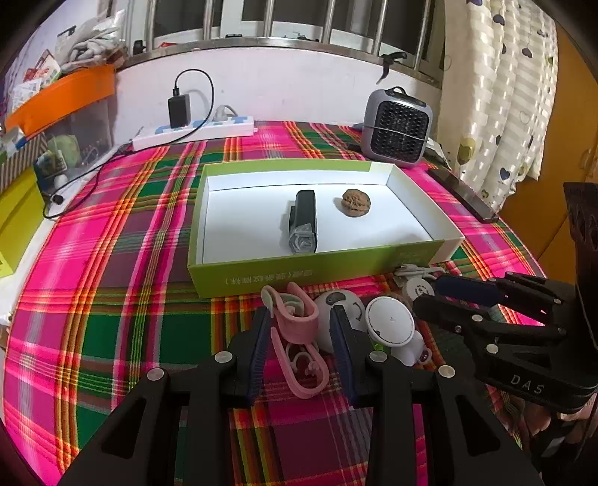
Depth of the brown walnut at (356,202) minus depth of the green-and-white box at (318,267)?
A) 7 cm
B) 11 cm
=> A)
depth of pixel (443,227)
A) 94 cm
B) 21 cm
C) 199 cm
D) 45 cm
=> B)
How far do you reckon the black charger at (179,111) is from the pink clip holder at (295,318)?
A) 45 cm
B) 20 cm
C) 97 cm
D) 212 cm
=> A)
Estimate depth: the grey mini fan at (398,129).
A) 32 cm
B) 55 cm
=> A)
What's the distance from my viewpoint to the pink clip holder at (295,318)?
A) 19 cm
B) 44 cm
C) 12 cm
D) 29 cm
=> C)
Estimate depth: pixel (192,160).
A) 68 cm
B) 31 cm
=> B)
From where this photo was taken, how far away is the black charger at (179,111)?
A) 24 cm
B) 48 cm
C) 34 cm
=> C)
